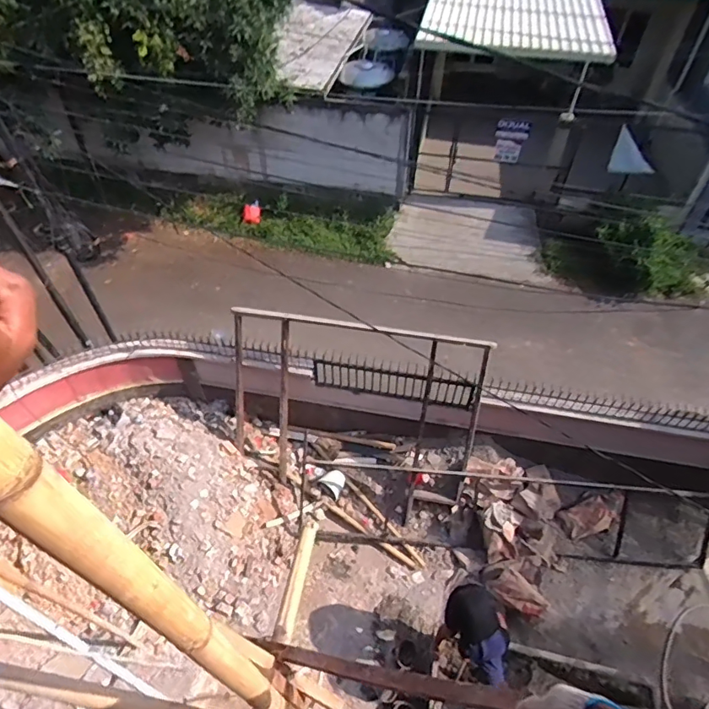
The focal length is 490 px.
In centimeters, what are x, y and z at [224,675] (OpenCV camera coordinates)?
(-23.4, 57.5, 88.6)

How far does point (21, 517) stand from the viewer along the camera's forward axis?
0.422 meters

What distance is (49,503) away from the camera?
0.435 metres

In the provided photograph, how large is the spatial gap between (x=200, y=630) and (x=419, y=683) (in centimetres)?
61.2

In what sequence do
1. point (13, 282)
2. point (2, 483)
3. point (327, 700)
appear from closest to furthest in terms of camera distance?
1. point (13, 282)
2. point (2, 483)
3. point (327, 700)

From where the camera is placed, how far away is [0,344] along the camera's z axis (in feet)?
0.956

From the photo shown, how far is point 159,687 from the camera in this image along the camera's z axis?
2.322 meters

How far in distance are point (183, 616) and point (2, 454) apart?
411mm

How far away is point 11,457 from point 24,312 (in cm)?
15.0

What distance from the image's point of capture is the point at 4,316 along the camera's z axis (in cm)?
30.9

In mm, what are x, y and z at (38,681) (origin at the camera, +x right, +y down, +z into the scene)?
(-856, 886, 1340)

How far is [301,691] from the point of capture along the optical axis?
1414mm

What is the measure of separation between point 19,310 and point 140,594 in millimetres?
414

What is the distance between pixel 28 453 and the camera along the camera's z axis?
1.343 feet

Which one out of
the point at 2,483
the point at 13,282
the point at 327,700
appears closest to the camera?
the point at 13,282

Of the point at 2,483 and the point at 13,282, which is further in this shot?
the point at 2,483

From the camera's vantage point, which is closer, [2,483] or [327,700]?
[2,483]

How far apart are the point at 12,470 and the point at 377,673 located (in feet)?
3.549

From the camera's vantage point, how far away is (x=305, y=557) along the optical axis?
1692mm

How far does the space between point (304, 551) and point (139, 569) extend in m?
1.221

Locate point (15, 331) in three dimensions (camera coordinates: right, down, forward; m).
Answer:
(-0.211, -0.014, 0.308)

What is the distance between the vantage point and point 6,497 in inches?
15.69
